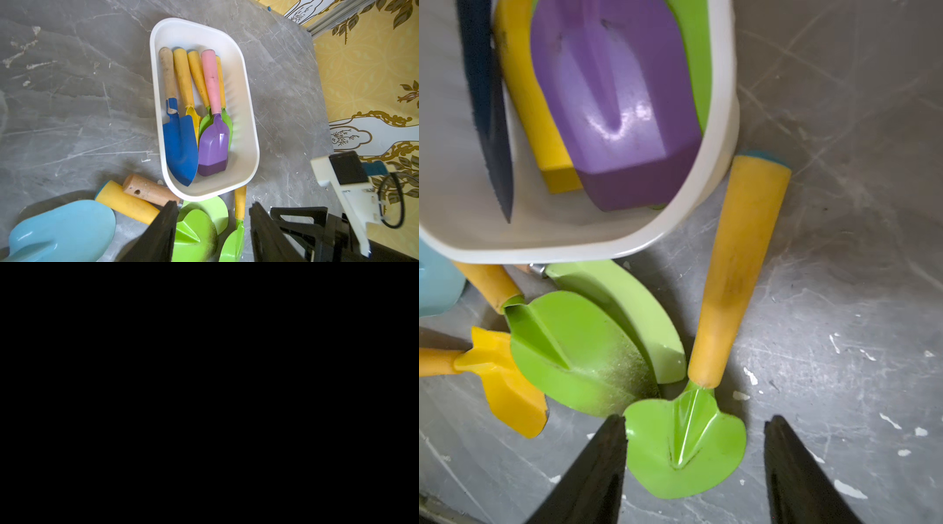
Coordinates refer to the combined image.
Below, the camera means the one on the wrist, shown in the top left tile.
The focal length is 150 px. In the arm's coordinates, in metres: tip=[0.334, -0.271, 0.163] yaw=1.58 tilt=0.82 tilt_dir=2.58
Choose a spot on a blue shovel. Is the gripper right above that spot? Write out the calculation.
Blue shovel: at (181, 145)
Where the gripper would land: (171, 186)
Offset right in the picture ≈ 0.019 m
Offset up in the picture ≈ 0.049 m
Picture right, in the arm's axes = (cos(yaw), sin(yaw)) = (cos(1.58), sin(1.58)) = (-0.009, 1.000)
Picture up, in the arm's axes = (-sin(yaw), cos(yaw)) = (-1.000, -0.009)
Move = offset right * picture right + offset up * picture up = 0.019 * (-0.009, 1.000) + 0.049 * (-1.000, -0.009) = (-0.049, 0.019) m
New position = tip + move = (0.334, -0.271) + (-0.049, 0.019) = (0.285, -0.252) m
Length of the move = sqrt((-0.049)^2 + 0.019^2) = 0.053 m
Lined up (within 0.02 m)? 0.053 >= 0.02, so no
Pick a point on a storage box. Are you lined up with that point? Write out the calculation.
Storage box: at (187, 34)
Where the gripper would land: (171, 186)
Offset right in the picture ≈ 0.021 m
Offset up in the picture ≈ 0.218 m
Picture right, in the arm's axes = (cos(yaw), sin(yaw)) = (cos(1.58), sin(1.58)) = (-0.009, 1.000)
Picture up, in the arm's axes = (-sin(yaw), cos(yaw)) = (-1.000, -0.009)
Move = offset right * picture right + offset up * picture up = 0.021 * (-0.009, 1.000) + 0.218 * (-1.000, -0.009) = (-0.218, 0.019) m
New position = tip + move = (0.334, -0.271) + (-0.218, 0.019) = (0.116, -0.252) m
Length of the move = sqrt((-0.218)^2 + 0.019^2) = 0.219 m
Lined up (within 0.02 m)? 0.219 >= 0.02, so no
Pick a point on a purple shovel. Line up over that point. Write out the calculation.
Purple shovel: at (213, 145)
Where the gripper would land: (171, 186)
Offset right in the picture ≈ 0.073 m
Offset up in the picture ≈ 0.050 m
Picture right, in the arm's axes = (cos(yaw), sin(yaw)) = (cos(1.58), sin(1.58)) = (-0.009, 1.000)
Picture up, in the arm's axes = (-sin(yaw), cos(yaw)) = (-1.000, -0.009)
Move = offset right * picture right + offset up * picture up = 0.073 * (-0.009, 1.000) + 0.050 * (-1.000, -0.009) = (-0.051, 0.073) m
New position = tip + move = (0.334, -0.271) + (-0.051, 0.073) = (0.283, -0.198) m
Length of the move = sqrt((-0.051)^2 + 0.073^2) = 0.089 m
Already lined up (within 0.02 m)? 0.089 >= 0.02, so no
